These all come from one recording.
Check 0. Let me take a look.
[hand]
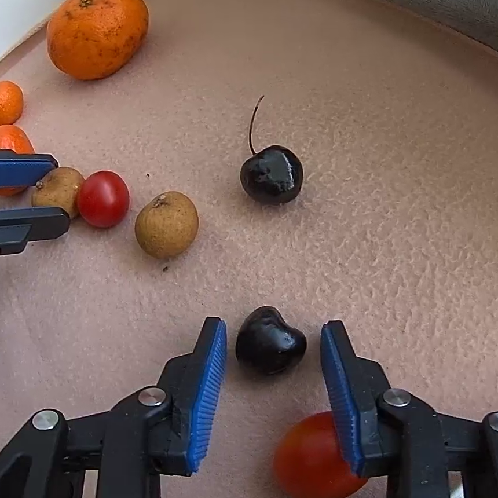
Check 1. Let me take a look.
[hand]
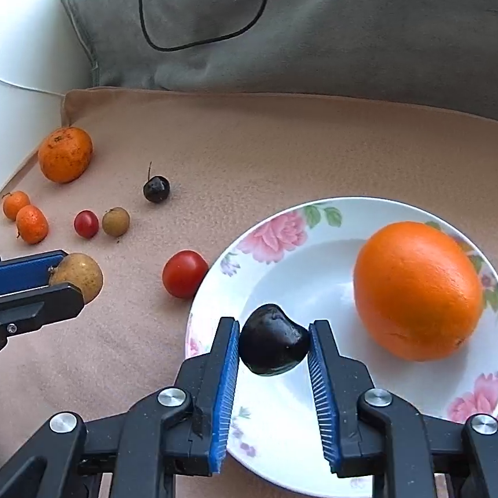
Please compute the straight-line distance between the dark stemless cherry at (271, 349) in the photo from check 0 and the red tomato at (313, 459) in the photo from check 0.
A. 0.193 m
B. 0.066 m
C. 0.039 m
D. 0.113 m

C. 0.039 m

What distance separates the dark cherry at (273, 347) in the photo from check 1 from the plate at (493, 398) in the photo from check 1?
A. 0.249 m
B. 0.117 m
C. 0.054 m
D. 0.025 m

B. 0.117 m

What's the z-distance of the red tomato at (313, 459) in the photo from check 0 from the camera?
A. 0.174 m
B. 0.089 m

B. 0.089 m

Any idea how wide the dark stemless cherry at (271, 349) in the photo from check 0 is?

0.022 m.

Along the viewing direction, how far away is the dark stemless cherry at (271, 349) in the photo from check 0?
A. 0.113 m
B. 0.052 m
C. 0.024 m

A. 0.113 m

